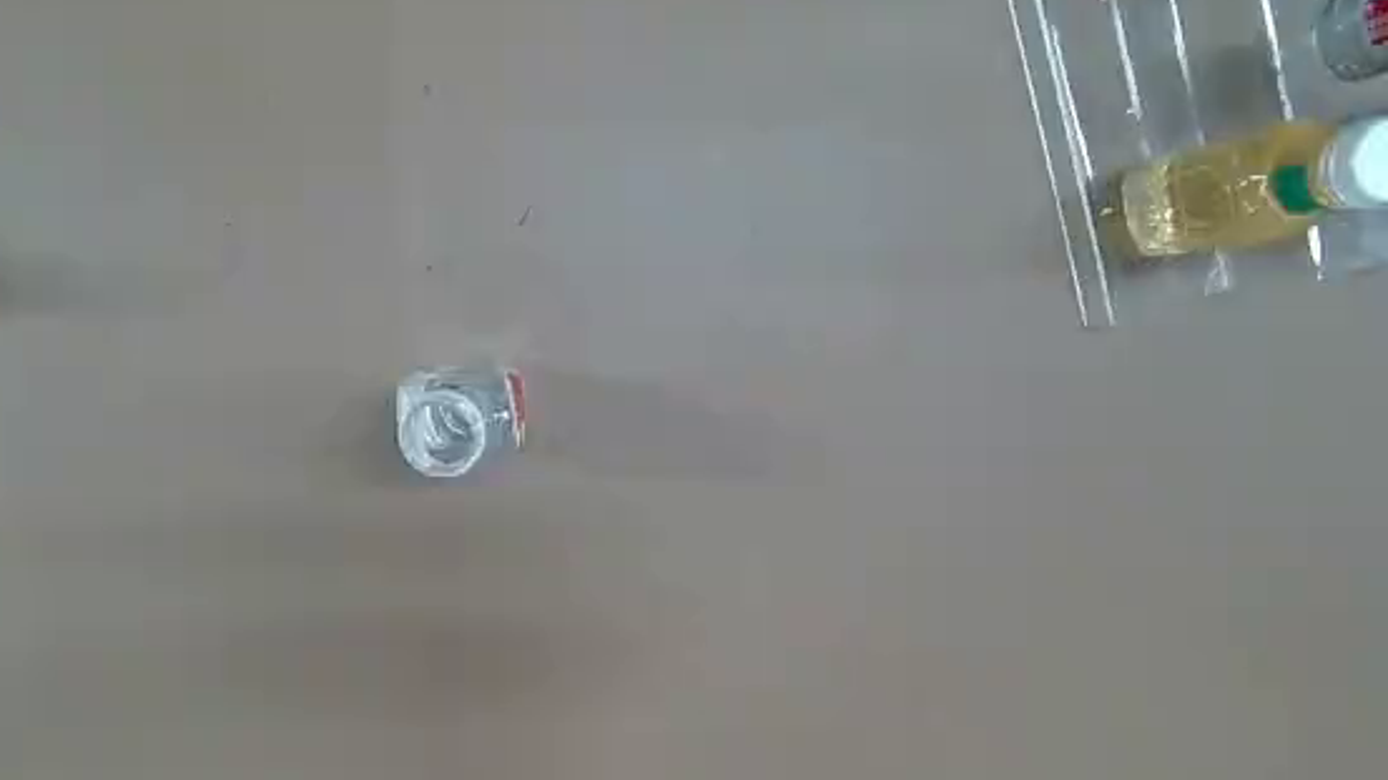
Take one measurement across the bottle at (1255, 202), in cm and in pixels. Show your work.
Physical size ≈ 5.8 cm
Endpoints: (1237, 141), (1267, 242)
Size in the image = √((1267 − 1237)² + (242 − 141)²) = 105 px
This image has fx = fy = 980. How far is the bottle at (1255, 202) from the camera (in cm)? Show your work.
Depth = focal length × physical size / size in the image = 980 × 5.8 / 105 = 54.1 cm
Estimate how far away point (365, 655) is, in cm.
67.8
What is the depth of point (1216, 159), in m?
0.546
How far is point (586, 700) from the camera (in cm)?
68.6
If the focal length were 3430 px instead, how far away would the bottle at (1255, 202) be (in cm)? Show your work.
Depth = focal length × physical size / size in the image = 3430 × 5.8 / 105 = 189.5 cm
